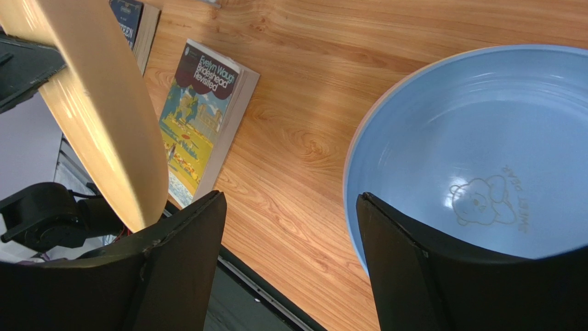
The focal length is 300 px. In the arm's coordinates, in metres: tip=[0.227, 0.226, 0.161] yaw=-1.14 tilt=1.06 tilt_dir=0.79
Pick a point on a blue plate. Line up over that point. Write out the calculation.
Blue plate: at (469, 124)
Spot straight below the gripper: (377, 192)
Offset right in the image ~ 0.076 m
Offset up in the image ~ 0.051 m
Image right, in the arm's axes = (cos(yaw), sin(yaw)) = (cos(-1.14), sin(-1.14)) = (0.418, -0.909)
Image up, in the arm's axes = (-sin(yaw), cos(yaw)) = (0.909, 0.418)
Move = offset right * image right + offset up * image up = 0.076 * (0.418, -0.909) + 0.051 * (0.909, 0.418) = (0.078, -0.048) m
Target = tip + move = (0.227, 0.226) + (0.078, -0.048) = (0.305, 0.178) m
Length of the move = sqrt(0.078**2 + (-0.048)**2) = 0.092 m
Already lined up (within 0.02 m)? 0.092 >= 0.02, so no
